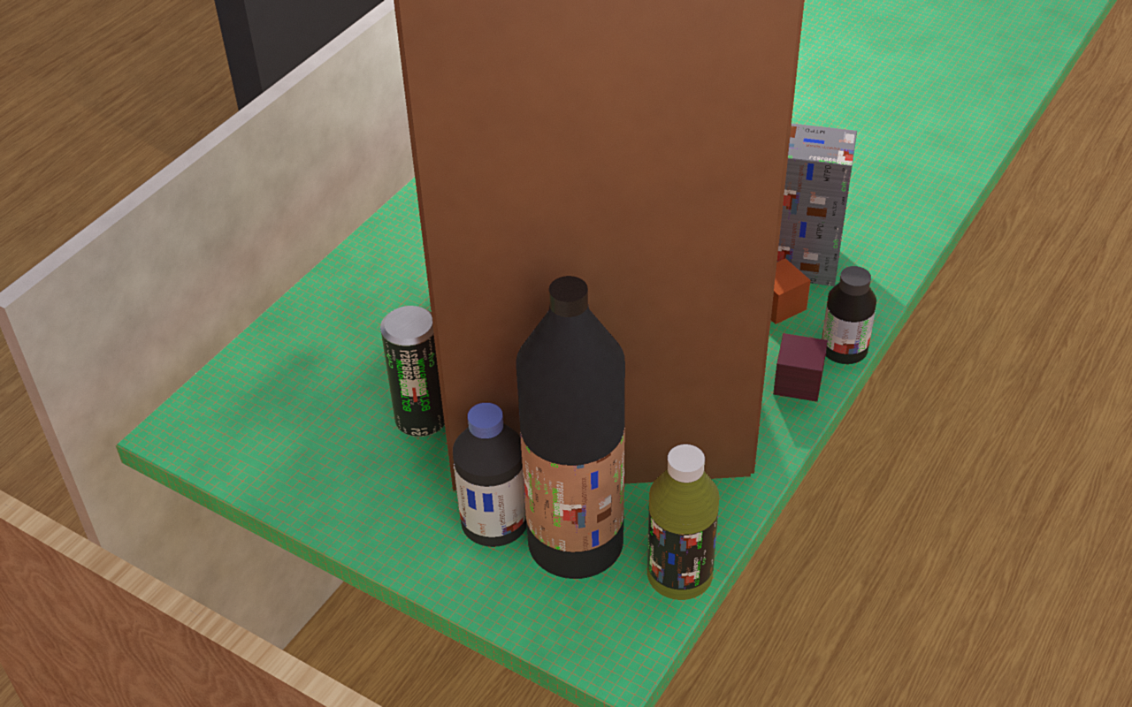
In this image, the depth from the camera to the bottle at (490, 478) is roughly 1.25 meters.
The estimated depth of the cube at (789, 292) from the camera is 1.50 meters.
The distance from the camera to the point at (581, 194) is 1.12 meters.
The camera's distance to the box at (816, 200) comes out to 1.48 meters.
